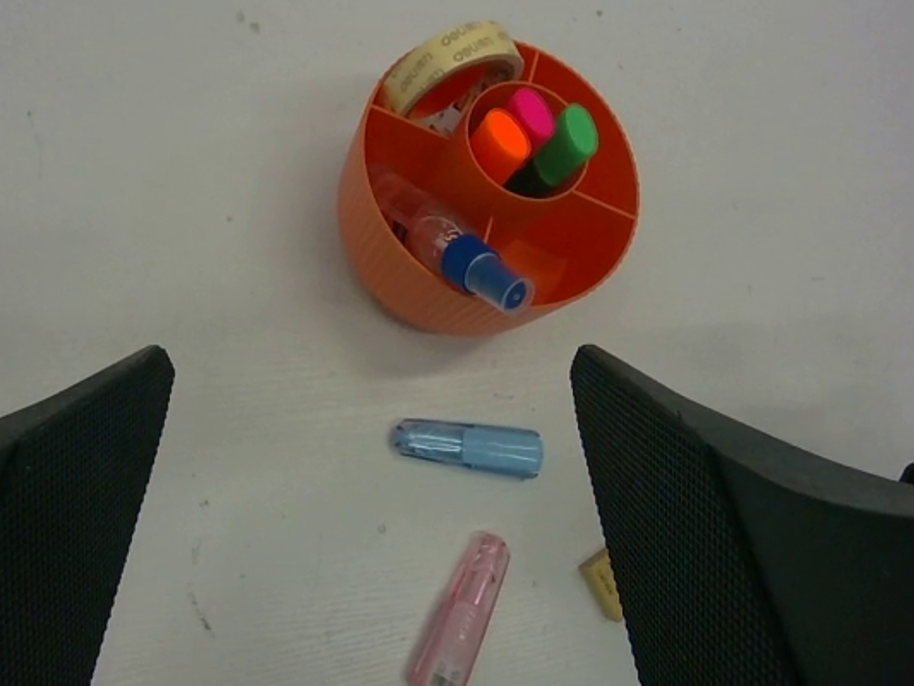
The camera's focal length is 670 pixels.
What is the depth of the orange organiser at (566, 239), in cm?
35.3
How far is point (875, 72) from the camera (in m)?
0.571
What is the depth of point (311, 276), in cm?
38.4
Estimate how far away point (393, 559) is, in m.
0.349
